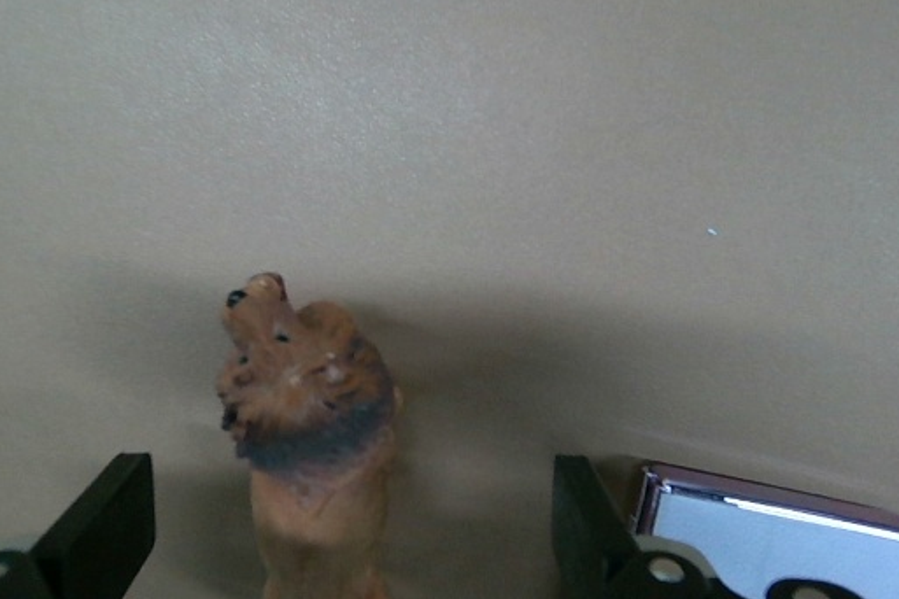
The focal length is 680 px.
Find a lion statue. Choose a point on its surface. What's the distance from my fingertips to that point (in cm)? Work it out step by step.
Where the fingertips would meet: at (355, 470), depth ≈ 16.4 cm
Lion statue: at (309, 459), depth ≈ 13.8 cm
Ahead = object depth - fingertip depth = 13.8 - 16.4 = -2.6 cm
Right of the fingertips ≈ -0.8 cm
Down from the fingertips ≈ -1.2 cm
Total distance = sqrt(ahead^2 + right^2 + down^2) = sqrt((-2.6)^2 + (-0.8)^2 + (-1.2)^2) = 3.0 cm
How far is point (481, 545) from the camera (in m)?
0.19
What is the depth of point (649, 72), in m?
0.19
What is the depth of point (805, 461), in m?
0.19
